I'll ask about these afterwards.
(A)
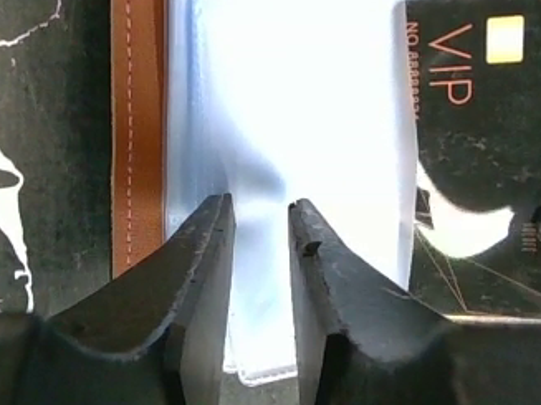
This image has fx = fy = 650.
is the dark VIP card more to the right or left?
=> Right.
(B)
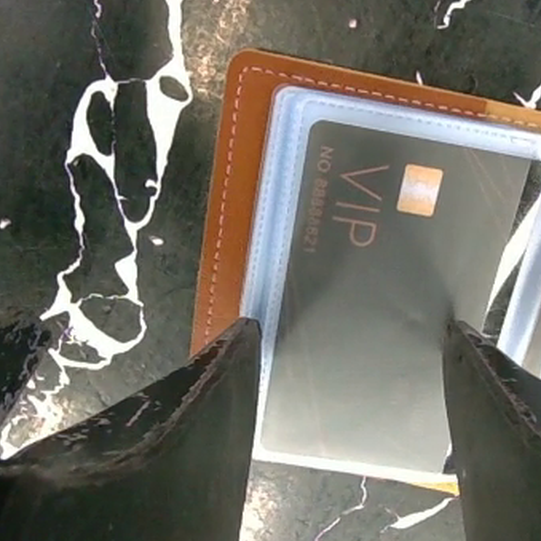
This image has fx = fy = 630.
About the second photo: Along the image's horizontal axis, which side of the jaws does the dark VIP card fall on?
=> Right.
